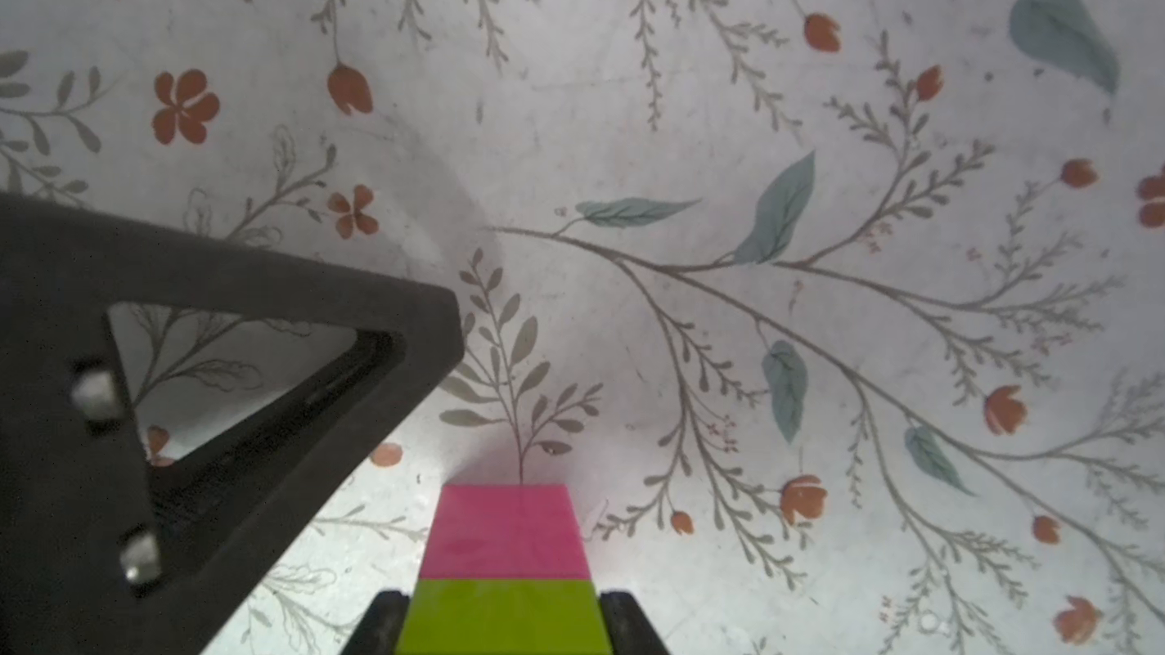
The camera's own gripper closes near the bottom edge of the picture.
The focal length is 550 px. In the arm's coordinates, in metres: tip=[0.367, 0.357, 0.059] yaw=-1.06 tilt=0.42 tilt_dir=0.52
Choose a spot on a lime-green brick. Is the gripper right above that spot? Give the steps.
Lime-green brick: pixel (502, 648)
Where the gripper would land: (506, 626)
Gap right in the image ≈ -0.001 m
Gap up in the image ≈ 0.007 m, after correcting for the viewing angle (in raw pixels, the point is below the landing spot)
Image right, in the arm's axes = (cos(yaw), sin(yaw)) = (cos(-1.06), sin(-1.06)) = (0.489, -0.872)
Image up, in the arm's axes = (-sin(yaw), cos(yaw)) = (0.872, 0.489)
Move = gap right × image right + gap up × image up = -0.001 × (0.489, -0.872) + 0.007 × (0.872, 0.489) = (0.006, 0.004) m
Goal = tip + move = (0.367, 0.357) + (0.006, 0.004) = (0.373, 0.361) m
Distance to move = √(0.006² + 0.004²) = 0.007 m
Lined up (within 0.02 m)? 0.007 < 0.02, so yes
